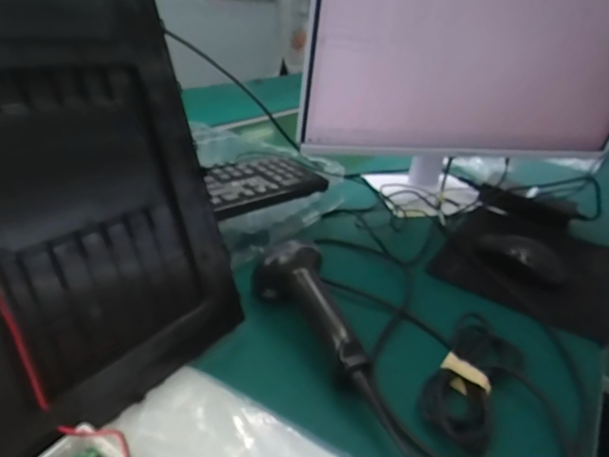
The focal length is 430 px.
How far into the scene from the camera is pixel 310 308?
15.75 inches

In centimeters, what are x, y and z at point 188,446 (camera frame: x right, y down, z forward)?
(-8.0, 15.0, 29.3)

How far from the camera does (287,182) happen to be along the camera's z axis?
0.540m

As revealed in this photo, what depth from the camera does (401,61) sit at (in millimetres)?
658

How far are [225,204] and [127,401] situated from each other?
0.747ft

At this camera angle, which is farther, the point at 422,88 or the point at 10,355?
the point at 422,88

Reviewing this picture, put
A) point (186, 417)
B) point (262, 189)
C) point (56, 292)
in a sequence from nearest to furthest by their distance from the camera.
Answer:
point (56, 292) → point (186, 417) → point (262, 189)

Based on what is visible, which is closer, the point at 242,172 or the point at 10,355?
the point at 10,355

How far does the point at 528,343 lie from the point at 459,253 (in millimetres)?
161

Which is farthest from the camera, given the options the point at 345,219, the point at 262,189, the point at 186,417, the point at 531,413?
the point at 345,219

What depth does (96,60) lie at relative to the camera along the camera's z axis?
296 mm

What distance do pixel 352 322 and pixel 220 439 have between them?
188 mm

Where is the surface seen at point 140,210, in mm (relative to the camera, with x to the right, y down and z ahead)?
(-126, -14, 327)

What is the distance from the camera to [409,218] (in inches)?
25.06

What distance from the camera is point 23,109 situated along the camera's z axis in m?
0.263

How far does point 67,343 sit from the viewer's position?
0.281m

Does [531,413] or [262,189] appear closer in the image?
[531,413]

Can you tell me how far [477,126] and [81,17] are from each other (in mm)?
664

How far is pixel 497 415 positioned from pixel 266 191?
0.331 metres

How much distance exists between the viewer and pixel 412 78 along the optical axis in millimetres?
689

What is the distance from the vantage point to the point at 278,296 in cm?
43.4

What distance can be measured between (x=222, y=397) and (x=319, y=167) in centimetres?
44.5

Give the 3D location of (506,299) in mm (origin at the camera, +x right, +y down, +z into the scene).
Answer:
(235, 82, 497)
